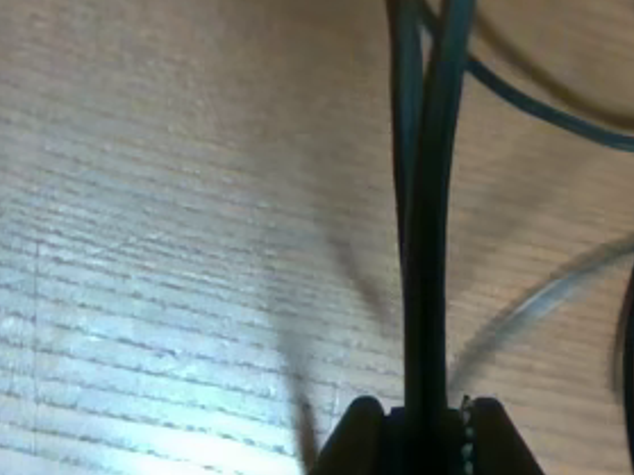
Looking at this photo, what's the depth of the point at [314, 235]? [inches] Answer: 8.5
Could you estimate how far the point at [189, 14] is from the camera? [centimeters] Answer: 20.0
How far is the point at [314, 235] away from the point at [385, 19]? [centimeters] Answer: 6.5
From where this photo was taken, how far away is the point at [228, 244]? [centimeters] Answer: 21.4
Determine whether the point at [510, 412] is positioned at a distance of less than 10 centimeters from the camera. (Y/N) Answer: N
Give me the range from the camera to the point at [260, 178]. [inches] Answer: 8.3
